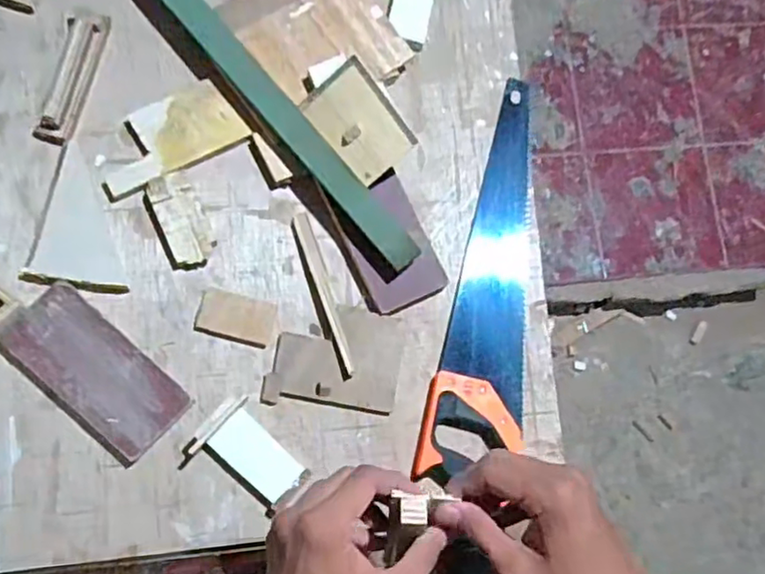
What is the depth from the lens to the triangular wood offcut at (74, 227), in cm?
68.7
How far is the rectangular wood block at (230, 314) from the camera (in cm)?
70.7
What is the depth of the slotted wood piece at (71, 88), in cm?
70.1
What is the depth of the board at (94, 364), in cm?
67.1
